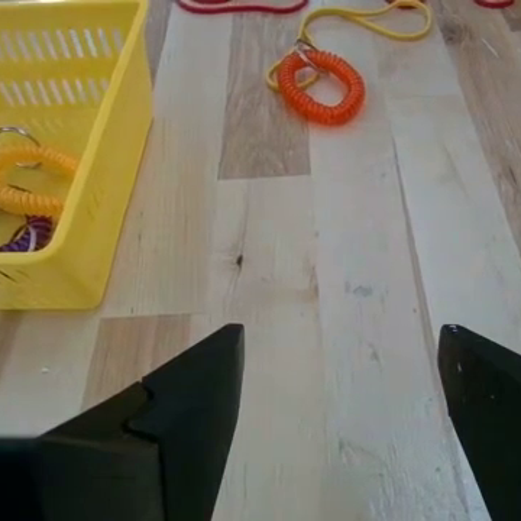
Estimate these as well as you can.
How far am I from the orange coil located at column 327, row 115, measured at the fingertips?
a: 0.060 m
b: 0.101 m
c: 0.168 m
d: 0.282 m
c
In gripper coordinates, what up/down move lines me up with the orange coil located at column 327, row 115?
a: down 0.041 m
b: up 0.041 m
b
